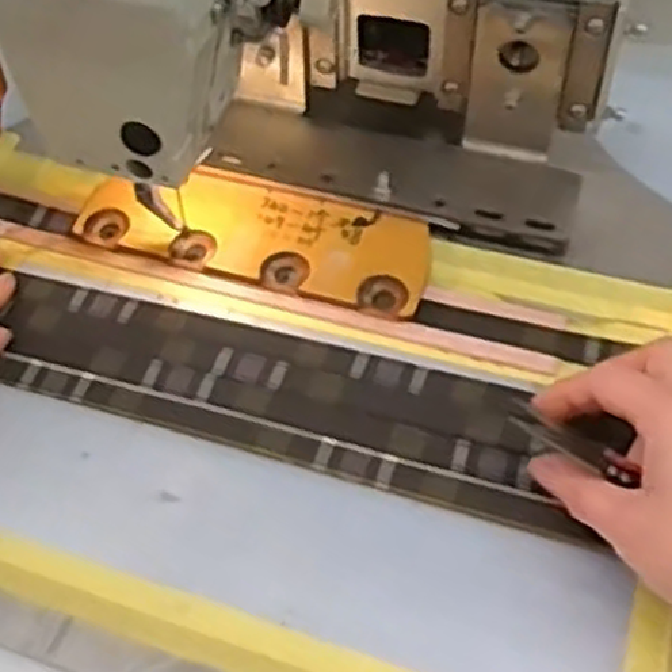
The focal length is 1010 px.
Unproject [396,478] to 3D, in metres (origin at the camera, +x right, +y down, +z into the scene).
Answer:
(0.024, 0.059, 0.437)

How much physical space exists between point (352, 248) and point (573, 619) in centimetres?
20.0

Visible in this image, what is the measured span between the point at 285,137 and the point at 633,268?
0.195 meters

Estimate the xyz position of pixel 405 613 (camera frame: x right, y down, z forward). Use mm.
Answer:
(26, 107, 411)

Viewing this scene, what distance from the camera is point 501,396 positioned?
0.460 meters

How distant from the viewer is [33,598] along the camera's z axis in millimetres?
411

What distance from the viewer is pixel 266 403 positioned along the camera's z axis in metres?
0.462

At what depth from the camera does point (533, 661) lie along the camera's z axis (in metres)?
0.397

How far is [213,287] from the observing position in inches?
19.72

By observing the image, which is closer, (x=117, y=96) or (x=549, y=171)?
(x=117, y=96)

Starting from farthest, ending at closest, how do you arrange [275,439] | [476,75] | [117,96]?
[476,75], [275,439], [117,96]

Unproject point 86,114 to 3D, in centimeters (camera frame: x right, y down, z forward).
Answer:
(-10.5, -9.4, 41.2)

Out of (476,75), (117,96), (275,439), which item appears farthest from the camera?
(476,75)

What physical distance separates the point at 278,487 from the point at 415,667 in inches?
3.50

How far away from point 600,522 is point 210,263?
0.226 meters

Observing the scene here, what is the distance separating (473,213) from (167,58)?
0.200 meters

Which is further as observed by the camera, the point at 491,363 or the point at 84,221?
the point at 84,221

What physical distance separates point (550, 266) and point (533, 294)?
0.75 inches

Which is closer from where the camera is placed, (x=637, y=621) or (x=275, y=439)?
(x=637, y=621)

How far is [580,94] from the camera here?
0.497 metres

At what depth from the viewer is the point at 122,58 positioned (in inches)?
14.64

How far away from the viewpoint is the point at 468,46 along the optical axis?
49.5cm

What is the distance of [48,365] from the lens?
47.5cm
